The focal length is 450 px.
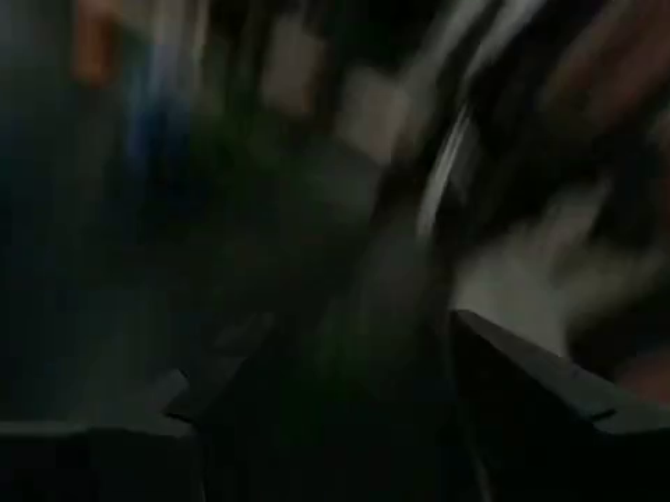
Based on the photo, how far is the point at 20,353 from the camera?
0.253m

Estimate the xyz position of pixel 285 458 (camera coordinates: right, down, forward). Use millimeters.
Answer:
(-34, 141, 304)

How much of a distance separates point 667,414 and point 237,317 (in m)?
0.316

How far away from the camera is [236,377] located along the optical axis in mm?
71

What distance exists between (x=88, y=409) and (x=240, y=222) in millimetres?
203

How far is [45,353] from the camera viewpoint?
261 mm

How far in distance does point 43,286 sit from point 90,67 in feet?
0.804

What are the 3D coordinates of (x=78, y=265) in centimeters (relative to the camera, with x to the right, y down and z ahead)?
(-17.5, 1.0, 30.3)

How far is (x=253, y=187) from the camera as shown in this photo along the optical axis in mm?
449

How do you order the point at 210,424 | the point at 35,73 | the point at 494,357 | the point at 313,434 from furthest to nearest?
the point at 35,73 → the point at 313,434 → the point at 494,357 → the point at 210,424

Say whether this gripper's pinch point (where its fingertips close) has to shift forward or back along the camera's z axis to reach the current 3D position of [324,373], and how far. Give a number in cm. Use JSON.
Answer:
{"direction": "forward", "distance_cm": 25.4}

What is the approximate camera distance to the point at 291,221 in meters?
0.452

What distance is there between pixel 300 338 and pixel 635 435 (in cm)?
33.1

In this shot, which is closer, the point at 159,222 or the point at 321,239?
the point at 159,222

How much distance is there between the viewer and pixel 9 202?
0.989 feet

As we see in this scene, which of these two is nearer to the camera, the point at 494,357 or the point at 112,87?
the point at 494,357

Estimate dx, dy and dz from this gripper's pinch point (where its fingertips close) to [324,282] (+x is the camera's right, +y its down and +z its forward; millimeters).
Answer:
(-18, 10, 316)

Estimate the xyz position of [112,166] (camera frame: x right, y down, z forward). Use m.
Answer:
(-0.184, -0.070, 0.368)

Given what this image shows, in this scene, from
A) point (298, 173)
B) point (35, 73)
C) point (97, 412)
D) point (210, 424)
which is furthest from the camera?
point (298, 173)

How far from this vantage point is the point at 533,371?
0.073 meters

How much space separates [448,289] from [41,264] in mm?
408

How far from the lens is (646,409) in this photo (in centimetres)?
6.2

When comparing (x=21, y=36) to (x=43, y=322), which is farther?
(x=21, y=36)

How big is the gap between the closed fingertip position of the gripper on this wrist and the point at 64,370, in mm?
232

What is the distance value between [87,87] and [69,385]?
28.1 cm

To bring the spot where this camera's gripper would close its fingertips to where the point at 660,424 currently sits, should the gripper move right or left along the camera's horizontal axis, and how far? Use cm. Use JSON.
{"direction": "right", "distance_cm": 3.2}

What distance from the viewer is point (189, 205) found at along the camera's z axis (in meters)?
0.390
